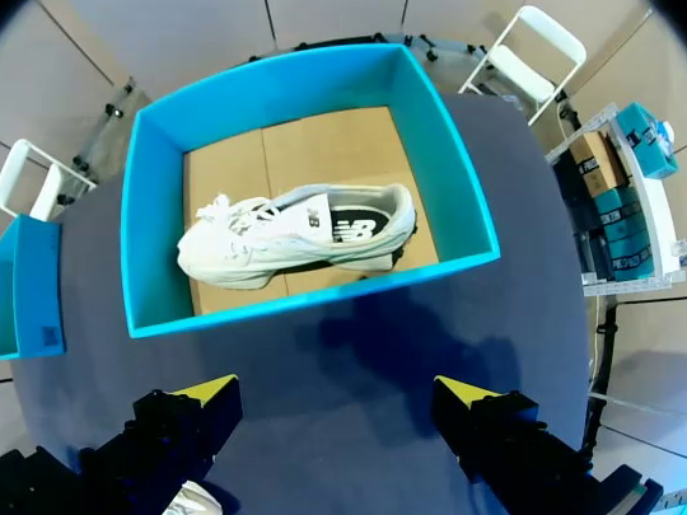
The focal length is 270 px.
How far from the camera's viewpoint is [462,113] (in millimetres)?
412

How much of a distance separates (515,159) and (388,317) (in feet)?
1.234

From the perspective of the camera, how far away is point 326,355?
33.4cm

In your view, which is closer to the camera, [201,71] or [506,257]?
[506,257]

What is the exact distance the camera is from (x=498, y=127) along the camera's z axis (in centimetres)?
41.2

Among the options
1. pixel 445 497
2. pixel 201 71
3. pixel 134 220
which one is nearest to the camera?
pixel 134 220

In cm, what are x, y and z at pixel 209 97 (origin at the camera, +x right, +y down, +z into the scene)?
(-17.7, -22.2, 28.2)

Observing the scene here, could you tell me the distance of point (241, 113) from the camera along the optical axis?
339 mm

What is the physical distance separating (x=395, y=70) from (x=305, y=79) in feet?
0.417

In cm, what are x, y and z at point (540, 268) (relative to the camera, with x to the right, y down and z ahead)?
(33.1, 1.0, 36.3)

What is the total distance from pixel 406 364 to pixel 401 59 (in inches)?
16.39

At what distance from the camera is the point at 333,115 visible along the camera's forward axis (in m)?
0.393

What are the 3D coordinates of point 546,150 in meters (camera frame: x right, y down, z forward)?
(1.380, -0.772, 1.338)

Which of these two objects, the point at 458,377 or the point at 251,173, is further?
the point at 251,173

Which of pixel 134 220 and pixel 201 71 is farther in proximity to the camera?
pixel 201 71

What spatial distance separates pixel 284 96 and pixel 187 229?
0.800ft

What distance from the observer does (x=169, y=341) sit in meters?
0.331

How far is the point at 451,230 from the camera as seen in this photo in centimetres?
30.2

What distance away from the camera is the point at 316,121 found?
0.390 m

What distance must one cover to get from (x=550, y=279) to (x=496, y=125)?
302mm

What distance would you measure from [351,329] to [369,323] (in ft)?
0.082

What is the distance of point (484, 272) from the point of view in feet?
1.177

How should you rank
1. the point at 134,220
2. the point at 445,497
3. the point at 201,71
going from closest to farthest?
the point at 134,220 < the point at 445,497 < the point at 201,71
